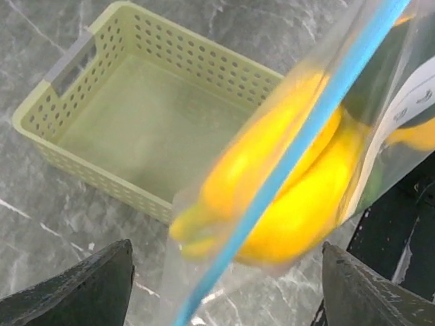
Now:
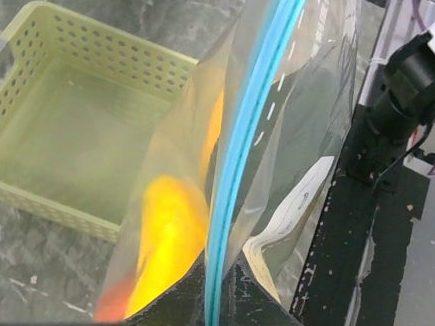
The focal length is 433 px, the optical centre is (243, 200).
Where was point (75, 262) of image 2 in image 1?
[128, 235]
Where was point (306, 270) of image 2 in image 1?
hidden
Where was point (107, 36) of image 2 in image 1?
[178, 36]
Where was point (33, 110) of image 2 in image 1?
[107, 98]
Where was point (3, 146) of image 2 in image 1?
[78, 127]
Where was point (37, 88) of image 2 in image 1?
[112, 78]
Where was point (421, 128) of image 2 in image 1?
out of view
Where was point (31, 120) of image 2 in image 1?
[104, 106]
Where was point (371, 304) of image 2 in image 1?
hidden
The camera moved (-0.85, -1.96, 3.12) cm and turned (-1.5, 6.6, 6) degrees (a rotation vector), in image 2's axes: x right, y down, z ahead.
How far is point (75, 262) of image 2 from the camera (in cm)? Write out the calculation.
In image 1: (128, 235)
Lens distortion: small
Without the rotation = (128, 235) rotated by (1.5, -6.6, -6) degrees = (77, 240)
Parallax in y = 240 - 262 = -22 px
Pixels from centre = 240 - 200 = 40 px
Depth = (focal length · move down - pixels from centre · move ahead) / parallax = (433 · (-1.96) - 40 · 3.12) / (-22) = (-848.68 - 124.8) / (-22) = -973.48 / (-22) = 44.2 cm
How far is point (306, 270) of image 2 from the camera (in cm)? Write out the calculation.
In image 1: hidden, so can't triangulate
Depth ≈ 49.2 cm
